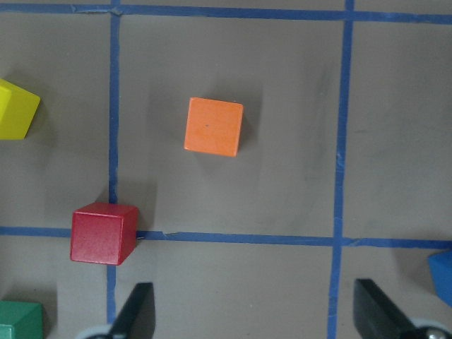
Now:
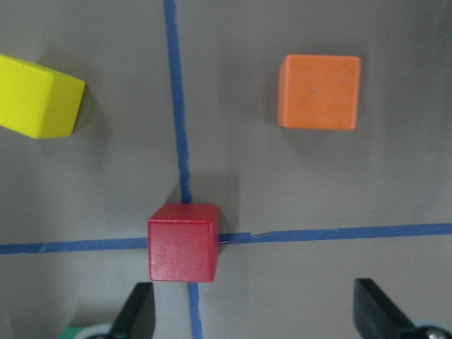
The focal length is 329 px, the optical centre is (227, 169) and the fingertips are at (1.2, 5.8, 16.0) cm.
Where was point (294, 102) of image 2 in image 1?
[193, 131]
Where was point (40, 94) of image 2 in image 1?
[0, 105]
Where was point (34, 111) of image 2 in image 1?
out of view
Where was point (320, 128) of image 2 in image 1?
[211, 153]
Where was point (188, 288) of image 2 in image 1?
[107, 274]
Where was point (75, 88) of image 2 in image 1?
[31, 102]
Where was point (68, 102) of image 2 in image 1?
[24, 113]
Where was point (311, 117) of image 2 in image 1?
[204, 144]
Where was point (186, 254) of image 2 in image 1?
[101, 241]
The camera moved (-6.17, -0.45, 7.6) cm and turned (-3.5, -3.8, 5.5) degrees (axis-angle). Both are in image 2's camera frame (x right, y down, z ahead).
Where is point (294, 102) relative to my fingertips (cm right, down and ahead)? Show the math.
Match in image 1: (193, 131)
Lens distortion: small
Corrected for the turn = (193, 131) rotated by (3.5, 3.8, -5.5) degrees = (210, 113)
Disparity in x = 210 - 294 = -84 px
Pixels from centre = 210 - 227 = -17 px
Depth = (focal length * move right - pixels from centre * move ahead) / disparity = (329 * (-6.17) - (-17) * 7.6) / (-84) = (-2029.93 - (-129.2)) / (-84) = -1900.73 / (-84) = 22.6 cm
Right of the camera = (x - centre x) * depth / focal length = (294 - 227) * 22.6 / 329 = 4.6 cm
Down from the camera = (y - centre y) * depth / focal length = (102 - 169) * 22.6 / 329 = -4.6 cm
Offset = (right, down, depth) - fingertips = (4.6, -4.6, 22.6) - (1.2, 5.8, 16.0) = (3.4, -10.4, 6.6) cm
Is that point where the fingertips would close? no
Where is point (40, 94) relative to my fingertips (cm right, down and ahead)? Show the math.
Match in image 1: (0, 105)
Lens distortion: small, but the point shifts too little to triangulate reliably
Depth by eye ≈ 23.3 cm
Right of the camera = (x - centre x) * depth / focal length = (40 - 227) * 23.3 / 329 = -13.2 cm
Down from the camera = (y - centre y) * depth / focal length = (94 - 169) * 23.3 / 329 = -5.3 cm
Offset = (right, down, depth) - fingertips = (-13.2, -5.3, 23.3) - (1.2, 5.8, 16.0) = (-14.4, -11.1, 7.3) cm
Is that point where the fingertips would close? no
